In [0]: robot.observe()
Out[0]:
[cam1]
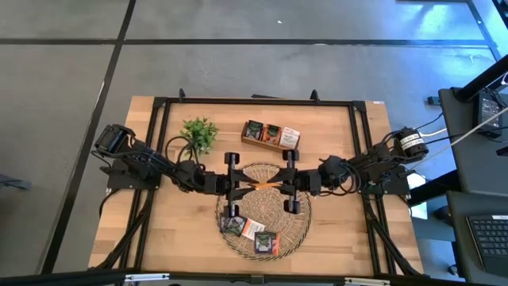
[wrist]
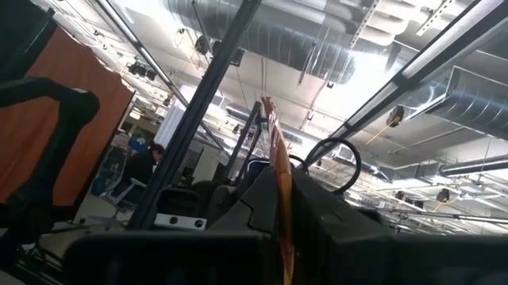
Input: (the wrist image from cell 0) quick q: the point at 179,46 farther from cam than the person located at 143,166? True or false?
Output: True
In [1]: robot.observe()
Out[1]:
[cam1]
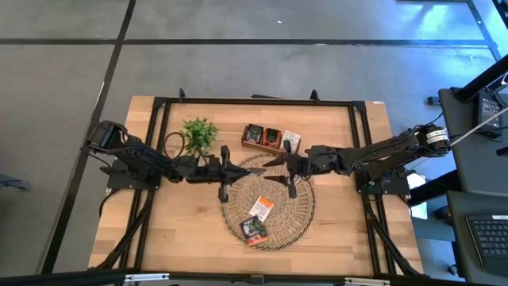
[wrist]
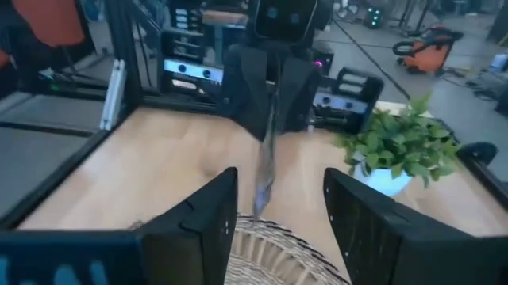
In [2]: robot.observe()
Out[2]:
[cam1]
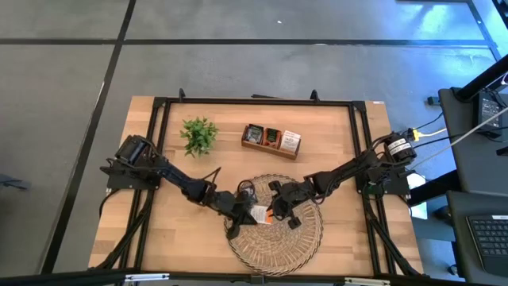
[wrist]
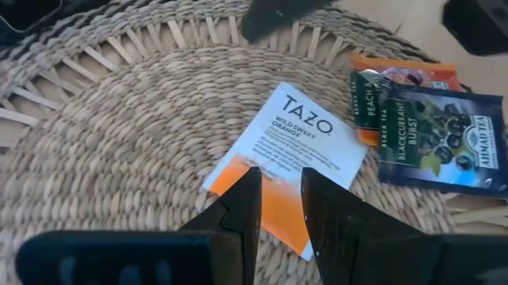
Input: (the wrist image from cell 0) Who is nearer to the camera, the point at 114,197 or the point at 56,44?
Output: point at 56,44
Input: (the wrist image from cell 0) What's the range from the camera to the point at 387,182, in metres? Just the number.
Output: 4.89
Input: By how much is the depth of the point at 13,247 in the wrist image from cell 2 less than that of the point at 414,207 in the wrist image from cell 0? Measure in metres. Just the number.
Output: 4.89
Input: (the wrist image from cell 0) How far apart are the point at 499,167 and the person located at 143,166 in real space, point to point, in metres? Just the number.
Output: 4.58
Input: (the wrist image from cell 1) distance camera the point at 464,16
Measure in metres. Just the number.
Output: 4.18
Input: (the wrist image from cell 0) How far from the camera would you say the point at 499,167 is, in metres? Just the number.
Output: 3.34
